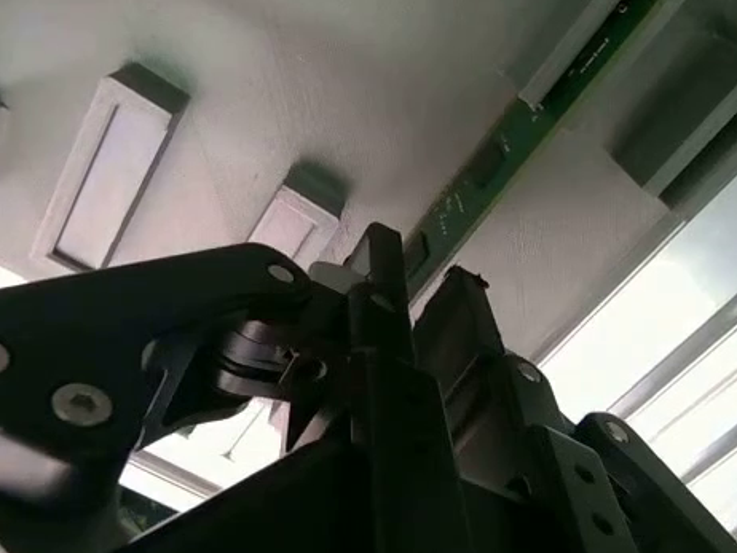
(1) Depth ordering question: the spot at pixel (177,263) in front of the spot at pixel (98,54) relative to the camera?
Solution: yep
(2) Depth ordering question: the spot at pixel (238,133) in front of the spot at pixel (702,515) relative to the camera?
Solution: nope
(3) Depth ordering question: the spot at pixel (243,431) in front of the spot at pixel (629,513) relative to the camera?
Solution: nope
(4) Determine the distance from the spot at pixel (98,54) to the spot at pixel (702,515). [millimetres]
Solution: 163
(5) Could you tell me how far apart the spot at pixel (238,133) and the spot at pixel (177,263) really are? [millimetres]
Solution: 68
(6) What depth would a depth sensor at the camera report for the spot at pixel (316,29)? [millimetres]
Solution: 152
